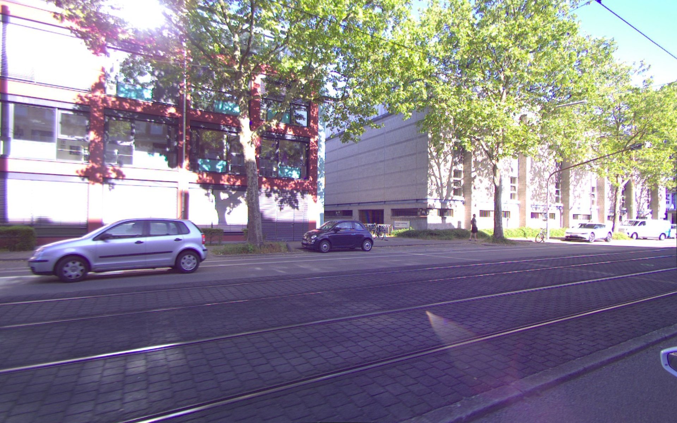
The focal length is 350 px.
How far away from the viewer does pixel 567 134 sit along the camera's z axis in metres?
24.6

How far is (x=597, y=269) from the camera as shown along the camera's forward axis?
950cm

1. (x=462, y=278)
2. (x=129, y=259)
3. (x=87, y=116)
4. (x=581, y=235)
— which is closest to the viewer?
(x=462, y=278)

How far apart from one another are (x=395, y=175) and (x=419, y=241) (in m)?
10.2

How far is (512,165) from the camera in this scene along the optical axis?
107ft

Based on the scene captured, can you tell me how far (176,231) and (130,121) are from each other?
10.9 metres

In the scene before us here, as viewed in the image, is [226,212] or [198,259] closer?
[198,259]

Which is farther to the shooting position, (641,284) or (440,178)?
(440,178)

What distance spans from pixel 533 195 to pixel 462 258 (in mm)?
26275

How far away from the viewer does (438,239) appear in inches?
899

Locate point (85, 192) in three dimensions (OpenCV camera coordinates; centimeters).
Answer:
(-1192, -94, 1618)

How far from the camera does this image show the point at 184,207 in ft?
59.7

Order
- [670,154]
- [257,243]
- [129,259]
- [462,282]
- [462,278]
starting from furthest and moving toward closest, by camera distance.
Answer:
[670,154]
[257,243]
[129,259]
[462,278]
[462,282]

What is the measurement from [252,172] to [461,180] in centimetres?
1995

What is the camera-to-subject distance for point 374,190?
32.7m

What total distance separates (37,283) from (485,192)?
99.2ft

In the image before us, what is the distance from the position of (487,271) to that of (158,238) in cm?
843

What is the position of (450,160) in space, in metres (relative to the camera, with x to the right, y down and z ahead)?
(8.86, -4.19, 28.23)

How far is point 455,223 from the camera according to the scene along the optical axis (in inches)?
1125

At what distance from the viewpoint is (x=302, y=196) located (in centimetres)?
2163

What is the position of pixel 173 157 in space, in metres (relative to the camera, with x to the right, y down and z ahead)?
(-10.51, -3.41, 21.75)

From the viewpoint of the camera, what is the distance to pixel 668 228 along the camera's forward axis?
36982 mm
